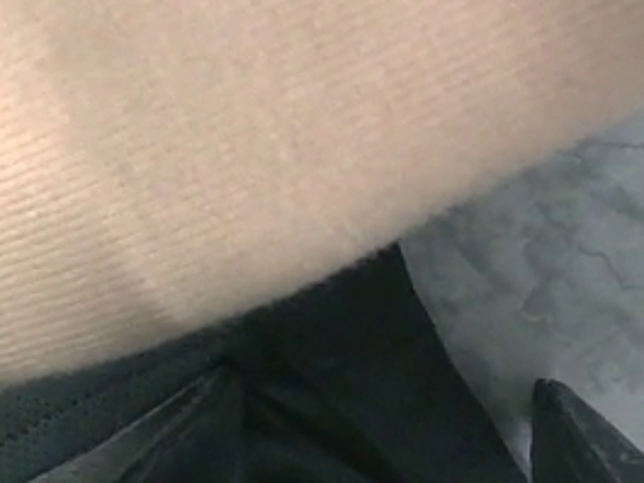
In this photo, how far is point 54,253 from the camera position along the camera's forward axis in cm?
6.5

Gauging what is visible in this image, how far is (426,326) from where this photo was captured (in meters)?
0.147

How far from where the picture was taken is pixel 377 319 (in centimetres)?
14.6

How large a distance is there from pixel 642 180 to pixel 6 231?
0.099 m

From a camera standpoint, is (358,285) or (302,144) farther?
(358,285)

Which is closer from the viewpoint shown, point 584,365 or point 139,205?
point 139,205

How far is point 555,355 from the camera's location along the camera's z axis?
5.75 inches

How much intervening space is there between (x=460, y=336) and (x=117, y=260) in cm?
9.2

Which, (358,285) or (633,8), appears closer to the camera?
(633,8)

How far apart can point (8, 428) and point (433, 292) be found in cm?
7.2

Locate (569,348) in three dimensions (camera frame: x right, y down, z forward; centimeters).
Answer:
(3.9, 1.7, 14.5)

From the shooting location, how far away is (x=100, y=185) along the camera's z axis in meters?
0.062

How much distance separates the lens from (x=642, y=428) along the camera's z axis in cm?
14.8

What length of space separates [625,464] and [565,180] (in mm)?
50

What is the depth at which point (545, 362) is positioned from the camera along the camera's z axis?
0.147 meters

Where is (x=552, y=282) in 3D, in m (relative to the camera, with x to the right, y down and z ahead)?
(0.035, 0.006, 0.143)

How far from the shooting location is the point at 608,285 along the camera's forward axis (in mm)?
142

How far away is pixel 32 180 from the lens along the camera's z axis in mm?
63

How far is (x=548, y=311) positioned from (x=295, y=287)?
0.290 feet

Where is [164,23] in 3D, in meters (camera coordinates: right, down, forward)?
(-0.009, -0.013, 0.058)
